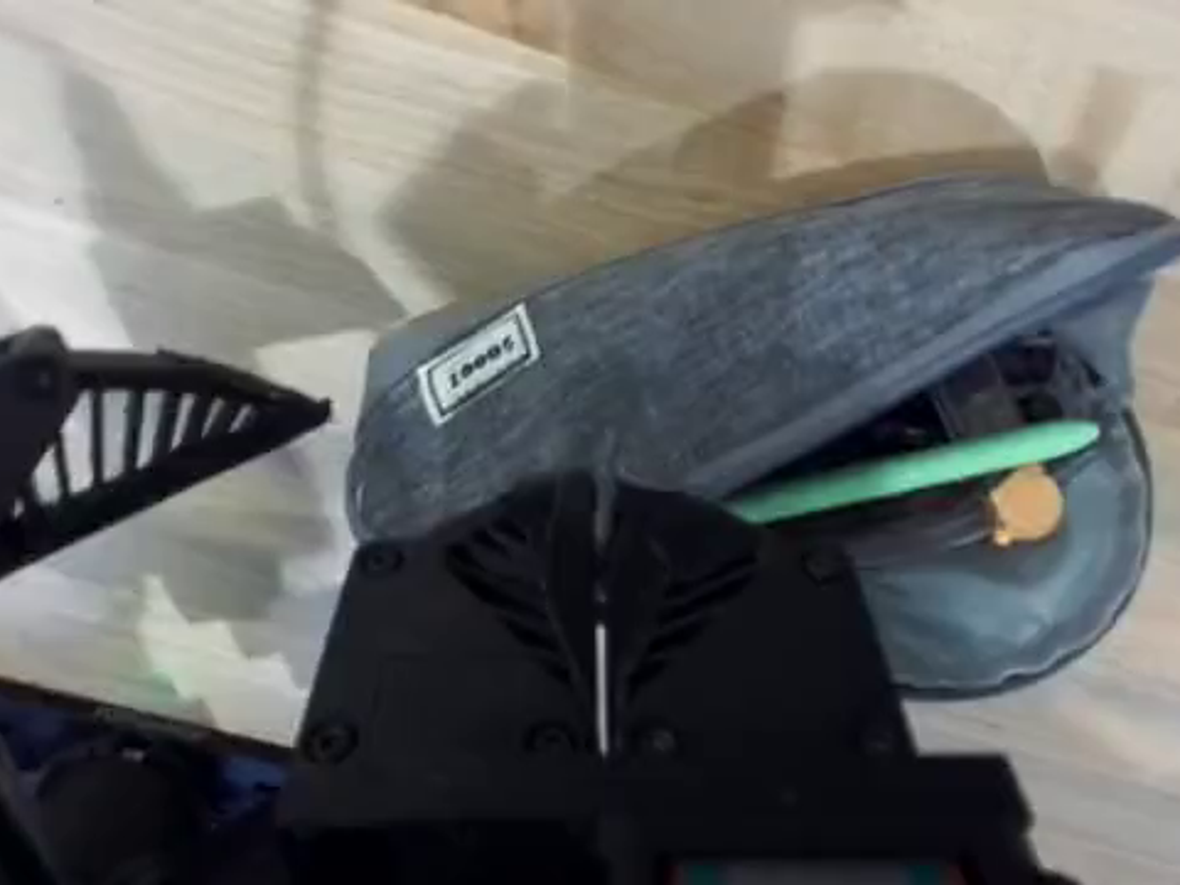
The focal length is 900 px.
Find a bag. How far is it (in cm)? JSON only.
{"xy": [893, 320], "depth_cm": 20.6}
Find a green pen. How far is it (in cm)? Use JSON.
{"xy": [969, 458], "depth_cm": 24.7}
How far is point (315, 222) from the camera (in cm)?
27.4
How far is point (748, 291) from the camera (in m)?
0.22
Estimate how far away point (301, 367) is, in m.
0.30
